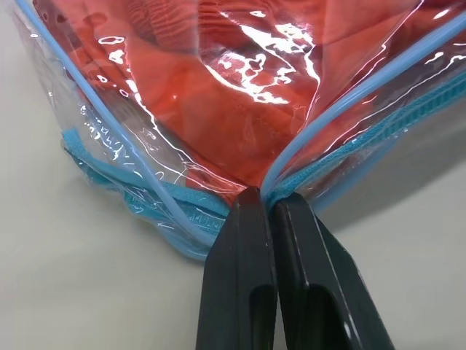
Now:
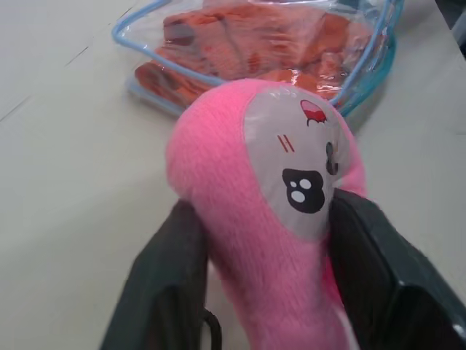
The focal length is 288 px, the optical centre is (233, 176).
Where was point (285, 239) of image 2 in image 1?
out of view
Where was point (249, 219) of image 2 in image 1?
out of view
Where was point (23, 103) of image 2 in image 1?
out of view
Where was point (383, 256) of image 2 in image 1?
on the gripper
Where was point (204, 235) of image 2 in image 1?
on the gripper
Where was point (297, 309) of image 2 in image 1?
out of view
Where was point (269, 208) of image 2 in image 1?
out of view
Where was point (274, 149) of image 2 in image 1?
out of view
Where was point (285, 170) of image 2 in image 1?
out of view
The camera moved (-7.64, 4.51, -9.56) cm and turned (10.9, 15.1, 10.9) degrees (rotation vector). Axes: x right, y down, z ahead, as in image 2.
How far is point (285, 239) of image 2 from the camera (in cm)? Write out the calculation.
Match in image 1: out of view, so can't triangulate
Depth by eye ≈ 7.2 cm
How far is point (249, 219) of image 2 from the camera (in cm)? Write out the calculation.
Match in image 1: out of view, so can't triangulate
Depth by eye ≈ 7.1 cm
